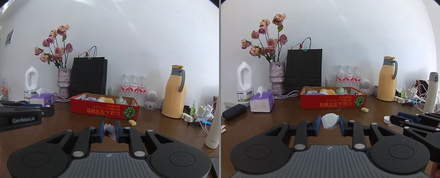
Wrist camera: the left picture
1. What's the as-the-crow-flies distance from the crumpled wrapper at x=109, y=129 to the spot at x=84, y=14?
Best guess: 105.5cm.
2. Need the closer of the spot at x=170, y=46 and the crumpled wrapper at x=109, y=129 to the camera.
The crumpled wrapper at x=109, y=129 is nearer.
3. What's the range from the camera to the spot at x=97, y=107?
I'd say 46.3cm.
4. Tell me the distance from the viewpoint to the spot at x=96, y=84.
About 70.0cm.
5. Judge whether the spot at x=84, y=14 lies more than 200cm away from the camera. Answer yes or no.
No
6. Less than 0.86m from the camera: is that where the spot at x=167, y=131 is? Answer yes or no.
Yes
